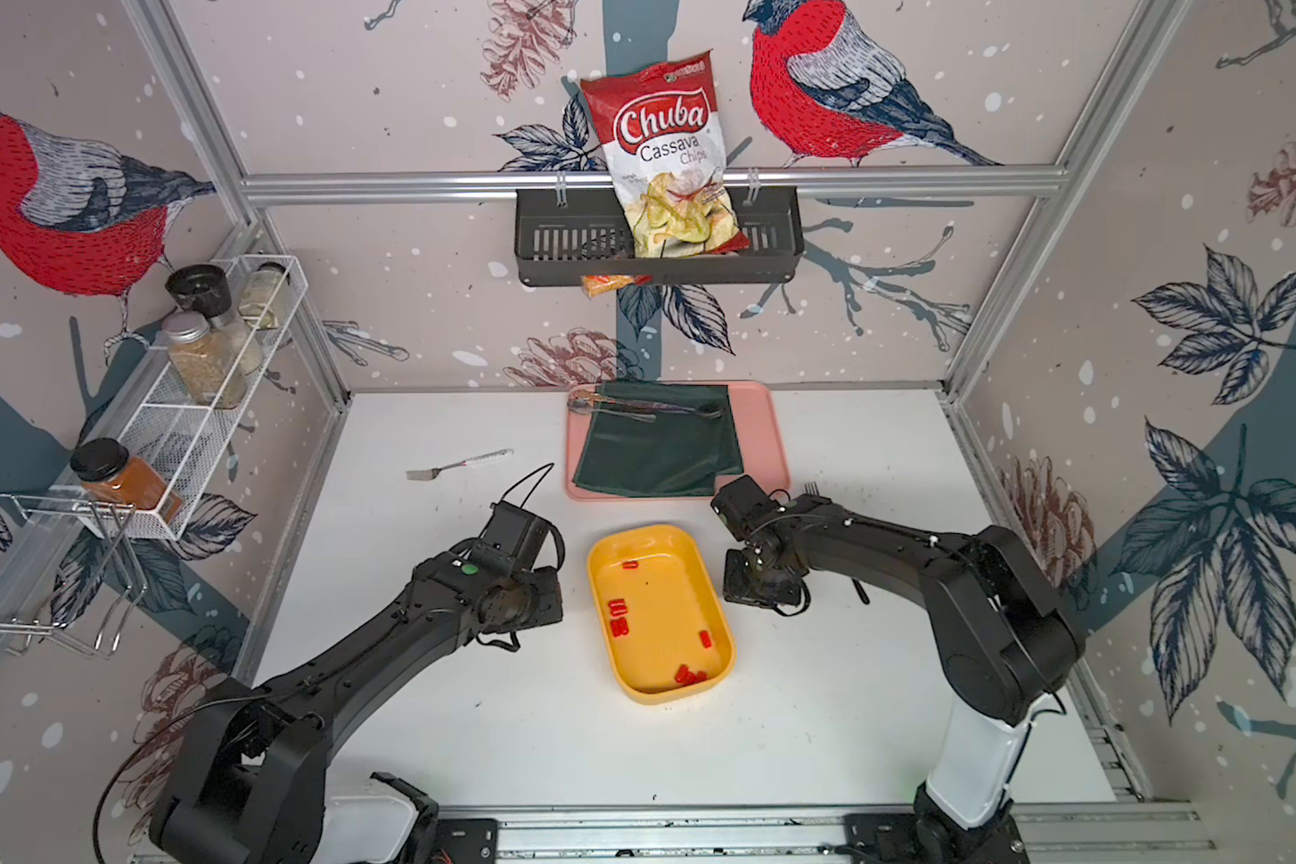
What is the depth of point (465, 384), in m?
1.269
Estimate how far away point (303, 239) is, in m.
1.031
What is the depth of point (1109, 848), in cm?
76.3
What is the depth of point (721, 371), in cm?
125.8
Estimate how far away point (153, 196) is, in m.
0.815
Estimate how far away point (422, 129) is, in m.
0.916
